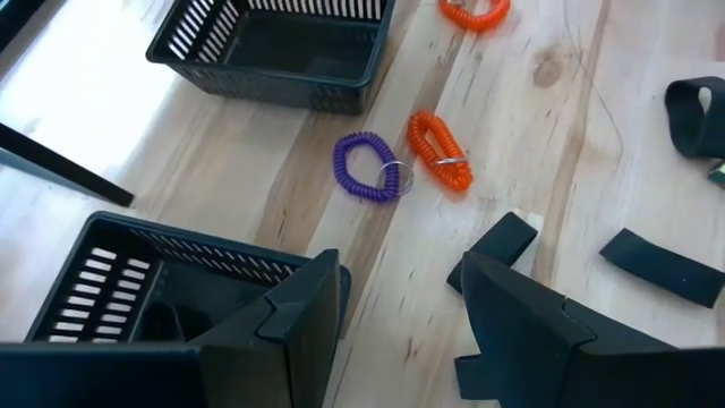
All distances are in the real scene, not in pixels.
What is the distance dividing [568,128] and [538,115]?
0.02 m

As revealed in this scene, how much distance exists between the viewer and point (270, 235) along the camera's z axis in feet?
0.80

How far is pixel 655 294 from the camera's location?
200 mm

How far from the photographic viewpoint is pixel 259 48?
0.30m

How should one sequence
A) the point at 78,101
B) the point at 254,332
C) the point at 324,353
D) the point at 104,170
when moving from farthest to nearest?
1. the point at 78,101
2. the point at 104,170
3. the point at 324,353
4. the point at 254,332

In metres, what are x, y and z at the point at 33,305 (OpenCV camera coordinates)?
(-0.227, 0.067, 0.249)

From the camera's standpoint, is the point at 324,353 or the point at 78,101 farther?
the point at 78,101

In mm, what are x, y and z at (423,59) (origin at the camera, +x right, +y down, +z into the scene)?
(44, -112, 277)

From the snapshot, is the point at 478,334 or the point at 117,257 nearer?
the point at 478,334

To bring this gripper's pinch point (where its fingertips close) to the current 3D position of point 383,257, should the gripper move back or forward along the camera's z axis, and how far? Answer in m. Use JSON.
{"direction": "forward", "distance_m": 0.118}

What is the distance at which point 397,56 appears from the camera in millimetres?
281

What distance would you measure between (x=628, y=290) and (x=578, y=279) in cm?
2.6

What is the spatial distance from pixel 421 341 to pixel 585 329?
0.512 feet

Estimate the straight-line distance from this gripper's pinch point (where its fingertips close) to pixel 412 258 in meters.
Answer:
0.12

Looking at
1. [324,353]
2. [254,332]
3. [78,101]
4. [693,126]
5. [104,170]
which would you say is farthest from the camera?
[78,101]

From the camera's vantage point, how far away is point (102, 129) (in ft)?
0.97

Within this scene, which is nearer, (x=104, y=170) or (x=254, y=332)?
(x=254, y=332)

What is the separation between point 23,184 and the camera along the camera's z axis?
287mm

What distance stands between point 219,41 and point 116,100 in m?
0.10

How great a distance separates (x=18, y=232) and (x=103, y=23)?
0.20 metres

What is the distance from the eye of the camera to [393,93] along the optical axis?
270mm

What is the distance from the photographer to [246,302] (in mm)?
227

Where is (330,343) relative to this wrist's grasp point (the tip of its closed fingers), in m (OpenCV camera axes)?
(-0.019, 0.015, -0.018)

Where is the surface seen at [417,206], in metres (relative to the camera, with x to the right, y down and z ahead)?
(0.034, 0.000, 0.237)

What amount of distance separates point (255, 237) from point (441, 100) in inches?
6.34

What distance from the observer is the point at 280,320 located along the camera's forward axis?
0.07 meters

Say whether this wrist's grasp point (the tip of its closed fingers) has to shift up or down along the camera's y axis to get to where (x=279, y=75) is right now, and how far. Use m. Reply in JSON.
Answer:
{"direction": "up", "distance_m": 0.099}
